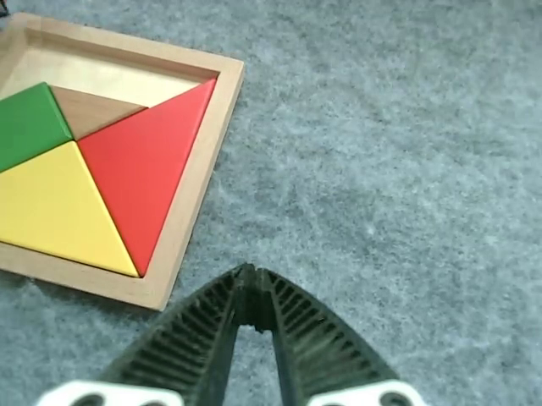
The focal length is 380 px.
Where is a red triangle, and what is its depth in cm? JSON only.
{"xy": [136, 156], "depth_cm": 16.3}
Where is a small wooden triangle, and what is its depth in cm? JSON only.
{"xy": [89, 113], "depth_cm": 16.9}
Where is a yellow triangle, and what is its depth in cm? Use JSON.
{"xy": [53, 211], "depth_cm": 15.3}
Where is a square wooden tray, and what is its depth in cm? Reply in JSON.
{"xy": [106, 63], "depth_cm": 18.9}
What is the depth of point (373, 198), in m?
0.17
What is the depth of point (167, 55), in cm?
18.4
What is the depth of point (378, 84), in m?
0.19
